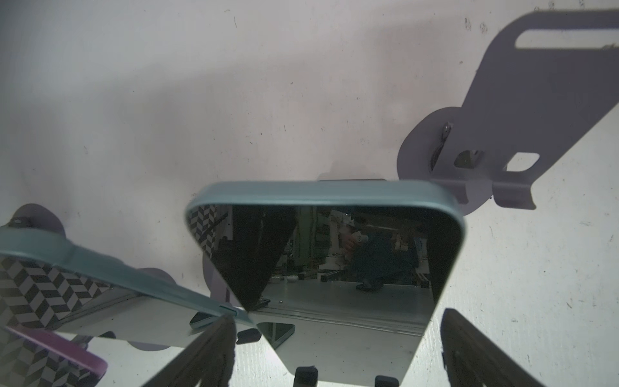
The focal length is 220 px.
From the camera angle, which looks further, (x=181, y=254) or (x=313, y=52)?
(x=181, y=254)

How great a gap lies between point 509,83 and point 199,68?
0.258 m

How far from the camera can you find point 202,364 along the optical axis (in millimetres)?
68

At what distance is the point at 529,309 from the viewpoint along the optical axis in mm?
177

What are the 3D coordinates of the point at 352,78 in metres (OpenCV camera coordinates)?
(0.021, -0.107, 0.196)

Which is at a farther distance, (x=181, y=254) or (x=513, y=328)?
(x=181, y=254)

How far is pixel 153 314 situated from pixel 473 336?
0.470ft

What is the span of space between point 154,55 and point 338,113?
8.14 inches

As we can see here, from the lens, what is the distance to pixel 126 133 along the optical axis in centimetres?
23.3

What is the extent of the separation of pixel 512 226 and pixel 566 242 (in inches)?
1.61

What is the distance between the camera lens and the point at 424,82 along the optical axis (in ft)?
0.614

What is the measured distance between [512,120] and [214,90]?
9.52 inches

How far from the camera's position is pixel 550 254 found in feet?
0.571

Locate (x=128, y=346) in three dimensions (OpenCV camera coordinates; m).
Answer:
(-0.218, 0.144, 0.234)

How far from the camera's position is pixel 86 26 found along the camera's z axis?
24.0 centimetres

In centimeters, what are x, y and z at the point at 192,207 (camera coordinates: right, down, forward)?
(-3.5, 0.1, 5.5)

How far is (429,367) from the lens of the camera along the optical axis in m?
0.188

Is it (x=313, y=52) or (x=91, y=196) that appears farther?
(x=91, y=196)

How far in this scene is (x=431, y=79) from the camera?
186 mm

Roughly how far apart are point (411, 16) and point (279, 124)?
146 millimetres

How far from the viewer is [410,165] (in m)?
0.188
